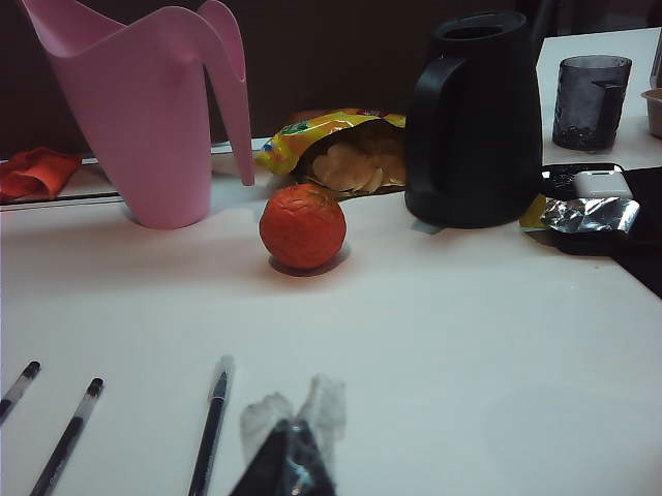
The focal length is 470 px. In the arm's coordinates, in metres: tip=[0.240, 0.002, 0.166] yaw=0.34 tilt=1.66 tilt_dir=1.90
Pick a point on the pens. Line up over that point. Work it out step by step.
Pens: pixel (209, 427)
Going straight down, the gripper lands: below the picture
Offset right in the picture ≈ -0.083 m
Offset up in the picture ≈ 0.128 m
Picture right, in the arm's axes = (cos(yaw), sin(yaw)) = (cos(0.34), sin(0.34)) = (0.943, 0.333)
Picture up, in the arm's axes = (-sin(yaw), cos(yaw)) = (-0.333, 0.943)
Move = offset right × picture right + offset up × picture up = -0.083 × (0.943, 0.333) + 0.128 × (-0.333, 0.943) = (-0.121, 0.093) m
Goal = tip + move = (0.240, 0.002) + (-0.121, 0.093) = (0.119, 0.095) m
Distance to move = √((-0.121)² + 0.093²) = 0.153 m
Lined up to begin with (within 0.02 m)? 0.153 ≥ 0.02, so no
